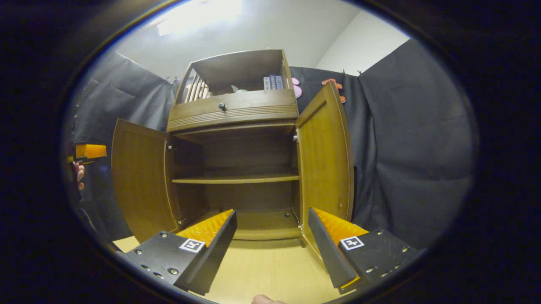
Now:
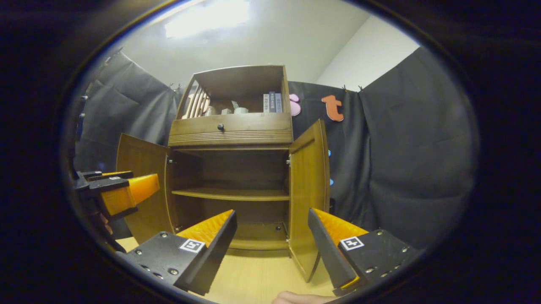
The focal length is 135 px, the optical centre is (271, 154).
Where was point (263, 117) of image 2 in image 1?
[265, 94]
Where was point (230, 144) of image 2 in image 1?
[233, 123]
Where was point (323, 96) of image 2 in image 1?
[323, 80]
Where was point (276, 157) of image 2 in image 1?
[280, 138]
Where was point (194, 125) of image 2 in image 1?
[193, 107]
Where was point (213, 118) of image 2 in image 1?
[213, 98]
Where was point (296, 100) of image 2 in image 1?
[296, 83]
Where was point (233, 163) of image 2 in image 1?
[236, 148]
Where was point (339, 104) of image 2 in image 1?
[340, 87]
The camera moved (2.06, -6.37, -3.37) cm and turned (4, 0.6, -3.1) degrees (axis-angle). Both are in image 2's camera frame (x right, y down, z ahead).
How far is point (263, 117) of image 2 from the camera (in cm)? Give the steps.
Match in image 1: (265, 94)
Lens distortion: too large to triangulate
Depth by eye ≈ 55.6 cm
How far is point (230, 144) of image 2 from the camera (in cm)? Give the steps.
Match in image 1: (233, 123)
Lens distortion: too large to triangulate
Depth by eye ≈ 54.0 cm
